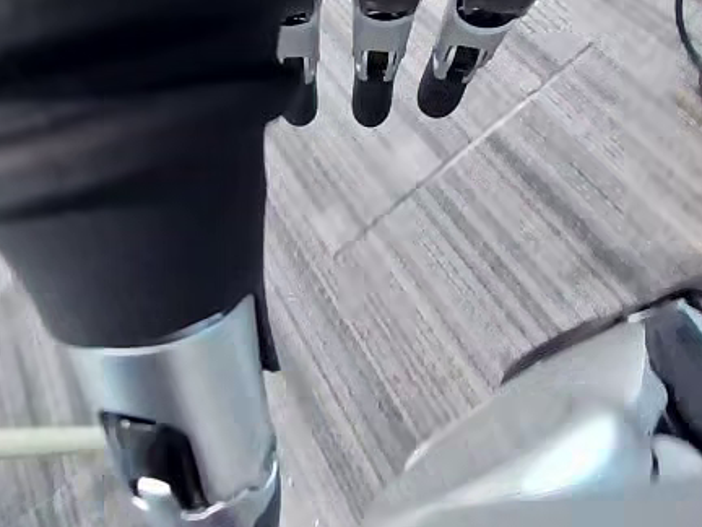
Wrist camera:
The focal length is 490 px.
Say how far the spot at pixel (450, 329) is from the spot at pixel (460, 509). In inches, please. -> Around 13.7 in, point to point.
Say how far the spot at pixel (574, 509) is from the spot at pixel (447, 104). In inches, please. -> Around 4.9 in, point to point.
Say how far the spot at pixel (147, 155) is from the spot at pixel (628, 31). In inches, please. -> Around 20.8 in, point to point.
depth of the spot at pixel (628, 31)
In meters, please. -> Somewhere near 0.459 m.
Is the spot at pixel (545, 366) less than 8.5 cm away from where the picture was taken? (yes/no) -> no
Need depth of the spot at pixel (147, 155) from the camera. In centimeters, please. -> Depth: 4.8 cm.
